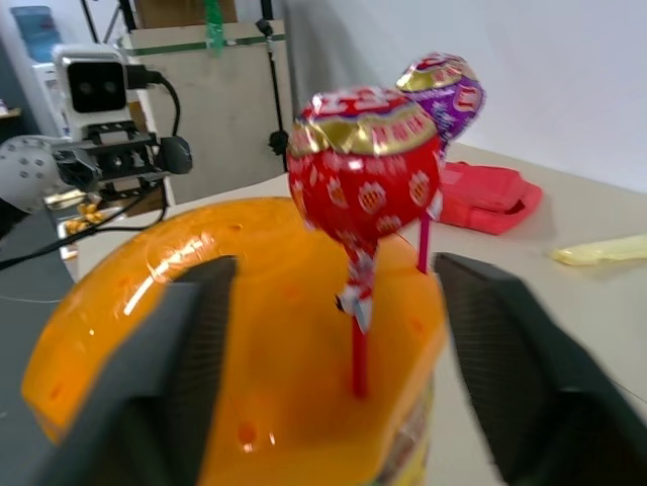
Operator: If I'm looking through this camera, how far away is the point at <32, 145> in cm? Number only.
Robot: 33.5
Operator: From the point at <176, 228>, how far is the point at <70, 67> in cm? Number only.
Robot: 22.5
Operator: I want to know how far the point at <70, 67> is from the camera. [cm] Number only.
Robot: 30.0
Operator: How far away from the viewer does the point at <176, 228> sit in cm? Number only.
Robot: 16.4
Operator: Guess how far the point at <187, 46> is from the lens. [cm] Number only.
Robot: 109.5
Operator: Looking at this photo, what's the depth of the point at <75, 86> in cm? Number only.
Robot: 30.9
